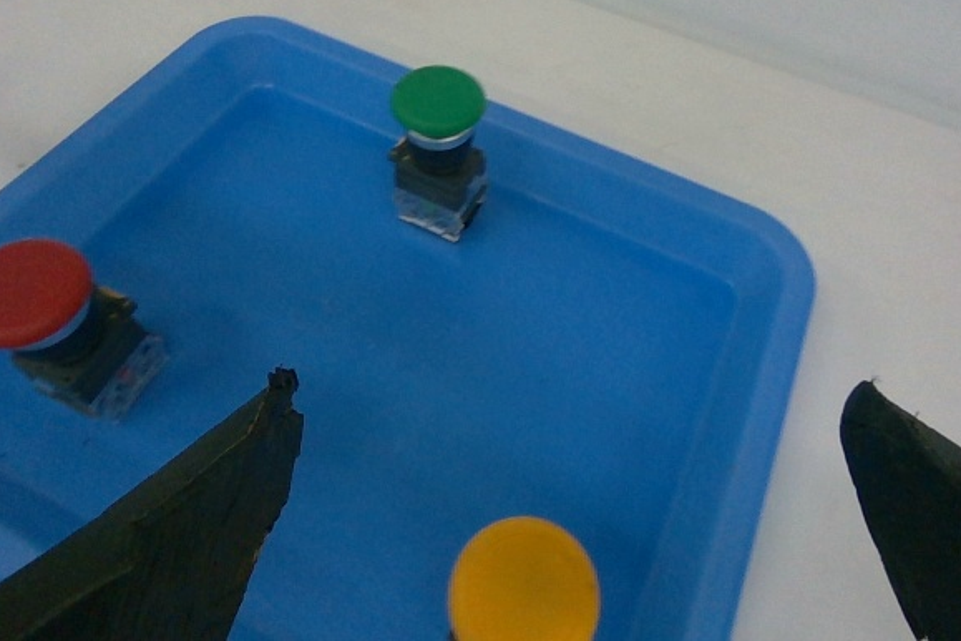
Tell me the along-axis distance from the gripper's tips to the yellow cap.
2.7 cm

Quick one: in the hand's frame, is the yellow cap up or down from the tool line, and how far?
down by 8.2 cm

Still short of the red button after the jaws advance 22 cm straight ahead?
no

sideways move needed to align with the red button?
left by 16.1 cm

